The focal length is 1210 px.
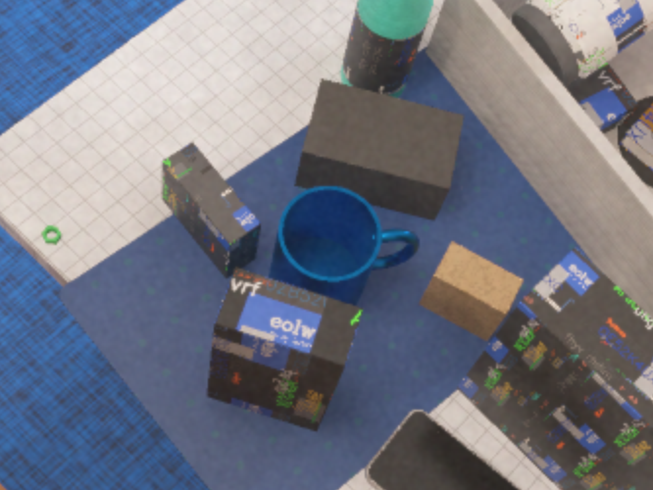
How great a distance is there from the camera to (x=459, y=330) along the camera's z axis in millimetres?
972

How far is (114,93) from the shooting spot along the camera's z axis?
1021 millimetres

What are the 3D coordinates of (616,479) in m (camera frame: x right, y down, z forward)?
(0.202, 0.163, 0.840)

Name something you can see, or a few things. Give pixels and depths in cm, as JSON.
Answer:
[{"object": "bottle", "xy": [389, 20], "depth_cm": 92.8}, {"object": "box", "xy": [208, 210], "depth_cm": 91.1}]

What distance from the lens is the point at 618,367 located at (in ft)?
2.51

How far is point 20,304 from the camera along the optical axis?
5.341 feet

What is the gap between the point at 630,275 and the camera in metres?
0.97

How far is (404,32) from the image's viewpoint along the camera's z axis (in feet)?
3.08

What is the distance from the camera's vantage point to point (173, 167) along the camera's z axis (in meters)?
0.92

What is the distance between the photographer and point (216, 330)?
0.79 m
